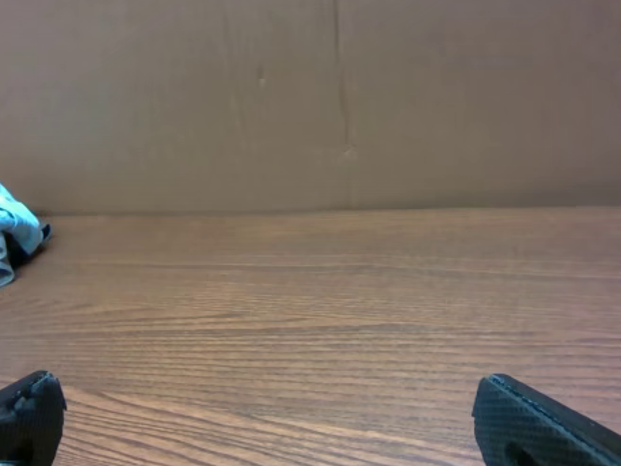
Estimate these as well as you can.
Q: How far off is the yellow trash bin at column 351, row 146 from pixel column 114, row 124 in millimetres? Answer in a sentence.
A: I can't answer that: there isn't a yellow trash bin in the photo.
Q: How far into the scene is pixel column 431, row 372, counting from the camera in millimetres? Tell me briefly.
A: Pixel column 431, row 372 sits 347 millimeters from the camera.
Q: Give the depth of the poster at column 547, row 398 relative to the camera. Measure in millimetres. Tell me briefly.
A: This photo doesn't show any poster.
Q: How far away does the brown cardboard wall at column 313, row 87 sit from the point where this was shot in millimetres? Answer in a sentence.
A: The camera is separated from the brown cardboard wall at column 313, row 87 by 564 millimeters.
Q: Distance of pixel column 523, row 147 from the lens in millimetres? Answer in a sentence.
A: By my estimate, pixel column 523, row 147 is 565 millimeters from the camera.
